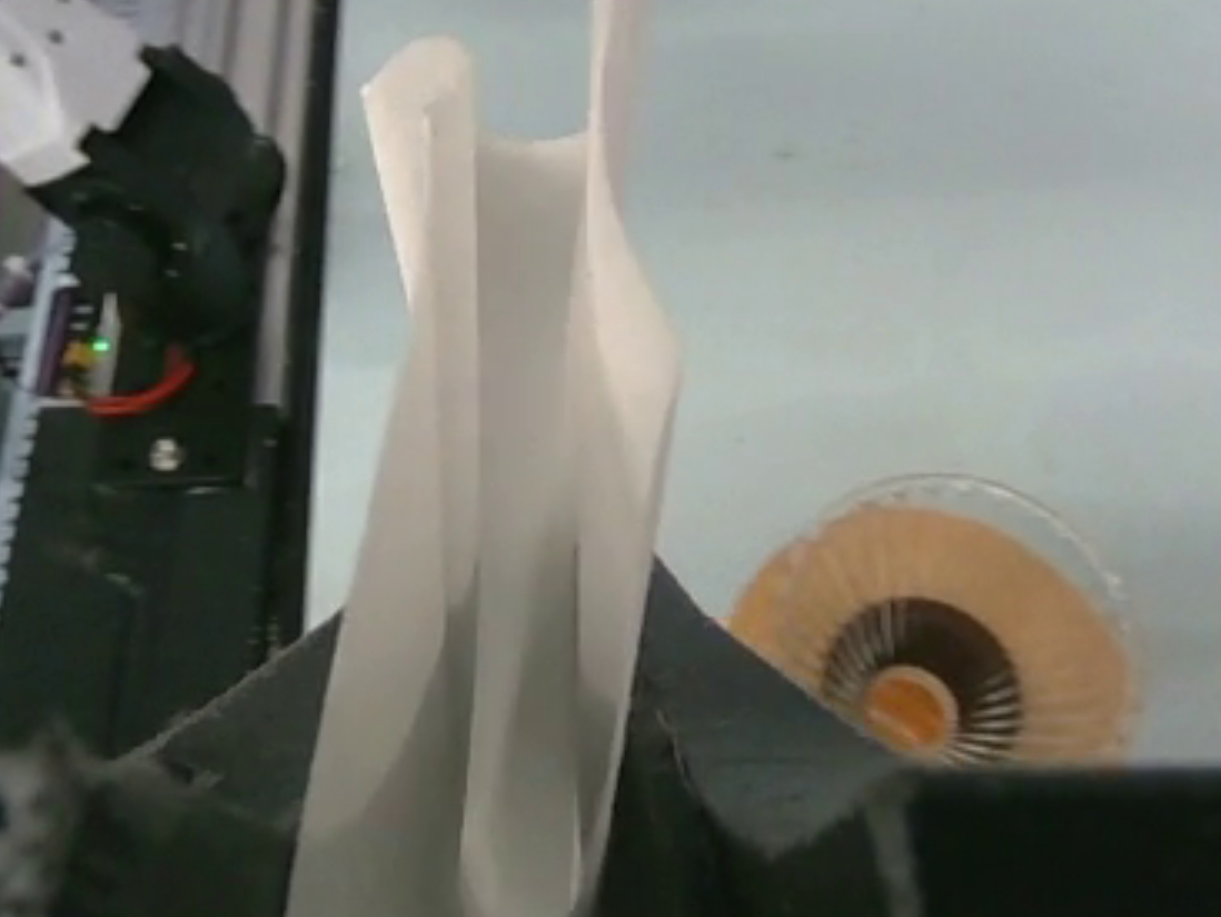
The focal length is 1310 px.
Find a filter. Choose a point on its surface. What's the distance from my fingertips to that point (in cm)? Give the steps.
Where the fingertips would meet: at (521, 532), depth ≈ 14.9 cm
Filter: at (942, 611), depth ≈ 40.2 cm
Forward = object depth − fingertip depth = 40.2 − 14.9 = 25.3 cm
Right of the fingertips ≈ 12.8 cm
Down from the fingertips ≈ 5.3 cm
Straight-line distance = √(forward² + right² + down²) = √(25.3² + 12.8² + 5.3²) = 28.8 cm
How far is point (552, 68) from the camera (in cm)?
72.6
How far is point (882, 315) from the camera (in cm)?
62.6
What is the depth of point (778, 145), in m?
0.686
